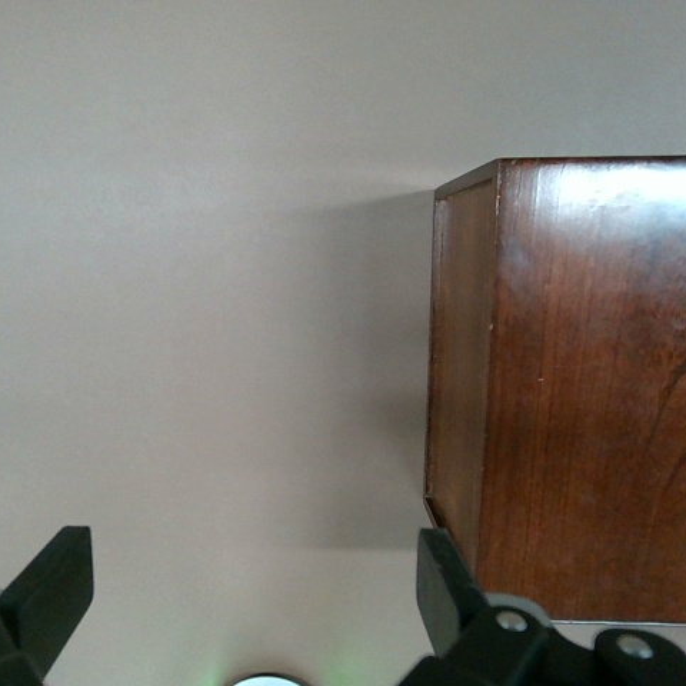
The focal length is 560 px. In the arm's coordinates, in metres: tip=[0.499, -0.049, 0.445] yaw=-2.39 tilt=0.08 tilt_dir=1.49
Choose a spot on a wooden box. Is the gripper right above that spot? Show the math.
Wooden box: pixel (585, 486)
Where the gripper would land: (304, 347)
Offset right in the image ≈ 0.211 m
Offset up in the image ≈ -0.075 m
Image right, in the arm's axes = (cos(yaw), sin(yaw)) = (cos(-2.39), sin(-2.39)) = (-0.731, -0.683)
Image up, in the arm's axes = (-sin(yaw), cos(yaw)) = (0.683, -0.731)
Move = offset right × image right + offset up × image up = 0.211 × (-0.731, -0.683) + (-0.075) × (0.683, -0.731) = (-0.205, -0.089) m
New position = tip + move = (0.499, -0.049) + (-0.205, -0.089) = (0.294, -0.138) m
Distance to move = √((-0.205)² + (-0.089)²) = 0.223 m
Lined up (within 0.02 m)? 0.223 ≥ 0.02, so no
